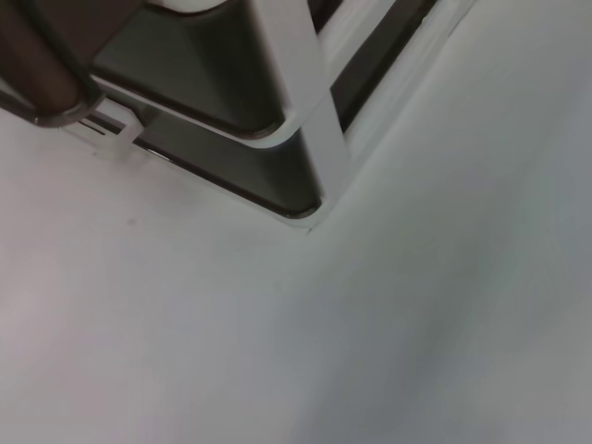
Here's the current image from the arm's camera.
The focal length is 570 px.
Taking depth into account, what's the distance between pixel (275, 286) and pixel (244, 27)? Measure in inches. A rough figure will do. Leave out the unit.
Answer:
7
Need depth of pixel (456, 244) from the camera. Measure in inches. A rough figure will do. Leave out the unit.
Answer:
14
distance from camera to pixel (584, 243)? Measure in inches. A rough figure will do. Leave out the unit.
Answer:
13
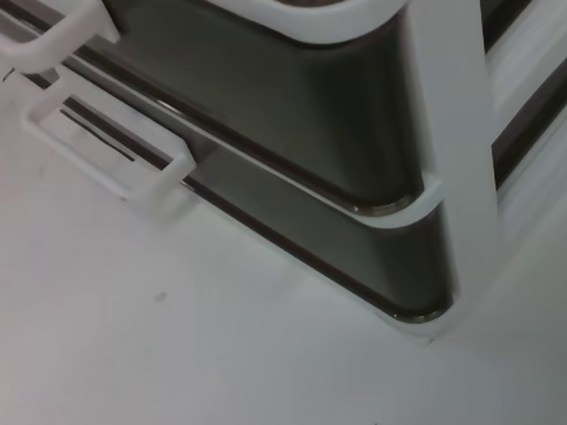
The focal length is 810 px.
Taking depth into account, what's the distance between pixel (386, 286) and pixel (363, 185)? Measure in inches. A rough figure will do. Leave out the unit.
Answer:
3
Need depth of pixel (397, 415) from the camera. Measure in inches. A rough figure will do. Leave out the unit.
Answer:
13
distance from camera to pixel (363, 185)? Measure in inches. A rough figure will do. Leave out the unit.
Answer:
10
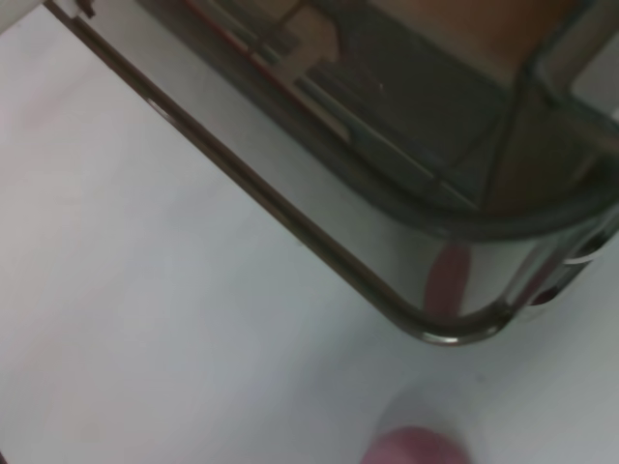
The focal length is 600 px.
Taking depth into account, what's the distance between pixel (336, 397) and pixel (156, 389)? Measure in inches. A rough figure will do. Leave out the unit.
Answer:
4
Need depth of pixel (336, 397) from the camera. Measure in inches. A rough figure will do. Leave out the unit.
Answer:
13
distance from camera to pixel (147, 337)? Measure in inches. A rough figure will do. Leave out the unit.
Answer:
14
